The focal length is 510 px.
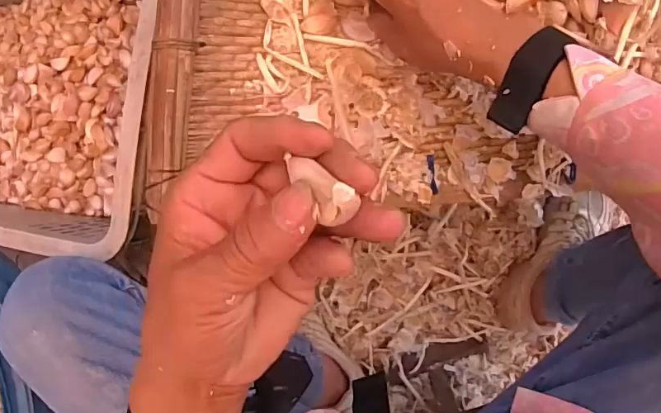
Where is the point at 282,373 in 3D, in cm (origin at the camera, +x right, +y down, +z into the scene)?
(-2.6, 8.9, 26.0)

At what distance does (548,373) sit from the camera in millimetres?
366

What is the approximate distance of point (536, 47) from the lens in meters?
0.265

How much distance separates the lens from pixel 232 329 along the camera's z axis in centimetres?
18.2

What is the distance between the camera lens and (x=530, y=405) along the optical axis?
1.128 feet

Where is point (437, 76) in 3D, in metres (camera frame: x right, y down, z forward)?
(0.084, -0.102, 0.387)

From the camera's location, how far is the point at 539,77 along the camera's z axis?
0.866 ft

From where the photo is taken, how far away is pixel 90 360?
0.335 m

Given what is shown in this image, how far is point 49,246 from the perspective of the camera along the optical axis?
42.6cm

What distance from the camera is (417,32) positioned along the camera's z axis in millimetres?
309

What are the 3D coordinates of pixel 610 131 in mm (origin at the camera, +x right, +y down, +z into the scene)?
(152, -41, 243)

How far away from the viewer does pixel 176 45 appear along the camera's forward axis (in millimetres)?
347

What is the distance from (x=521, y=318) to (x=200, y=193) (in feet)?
1.799

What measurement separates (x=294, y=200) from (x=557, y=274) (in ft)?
1.514

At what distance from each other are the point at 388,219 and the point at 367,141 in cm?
22.2
